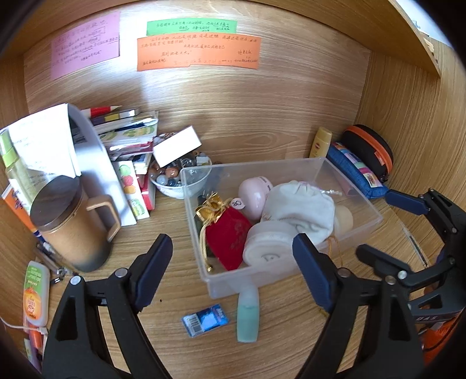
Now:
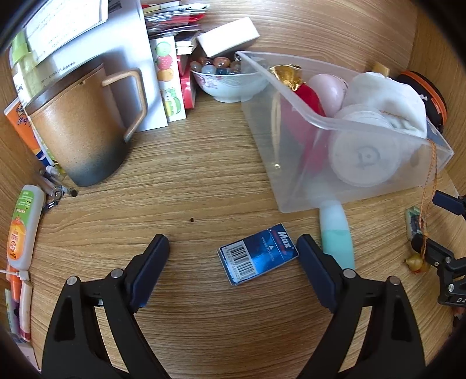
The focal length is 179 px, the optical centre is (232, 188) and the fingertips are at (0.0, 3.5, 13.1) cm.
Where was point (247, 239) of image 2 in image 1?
[198, 312]
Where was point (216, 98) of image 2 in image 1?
[171, 197]
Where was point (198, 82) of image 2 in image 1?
[156, 186]
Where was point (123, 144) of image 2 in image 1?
[108, 243]
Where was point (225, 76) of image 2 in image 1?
[174, 188]
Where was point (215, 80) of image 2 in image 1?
[167, 189]
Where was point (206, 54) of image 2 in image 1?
[159, 165]
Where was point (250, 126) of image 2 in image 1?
[192, 235]
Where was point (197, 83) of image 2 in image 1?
[156, 186]
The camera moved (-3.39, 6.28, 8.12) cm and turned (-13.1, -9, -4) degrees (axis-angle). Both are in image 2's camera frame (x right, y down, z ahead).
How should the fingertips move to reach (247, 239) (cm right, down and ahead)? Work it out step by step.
Same point in image 1: (198, 312)
Lens distortion: too large to triangulate
Depth ≈ 11.4 cm
Right of the camera = (x - centre x) × depth / focal length = (247 - 232) × 11.4 / 179 = 1.0 cm
Down from the camera = (y - centre y) × depth / focal length = (239 - 188) × 11.4 / 179 = 3.2 cm
Offset = (right, down, depth) - fingertips = (1.0, 3.2, 11.4) - (0.0, 3.5, 13.1) = (1.0, -0.3, -1.7) cm
Between the fingers? yes
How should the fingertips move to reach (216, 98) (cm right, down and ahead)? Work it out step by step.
Same point in image 1: (171, 197)
Lens distortion: too large to triangulate
Depth ≈ 22.4 cm
Right of the camera ≈ -2.3 cm
Down from the camera ≈ -12.3 cm
Offset = (right, down, depth) - fingertips = (-2.3, -12.3, 22.4) - (0.0, 3.5, 13.1) = (-2.3, -15.8, 9.3) cm
Between the fingers? no
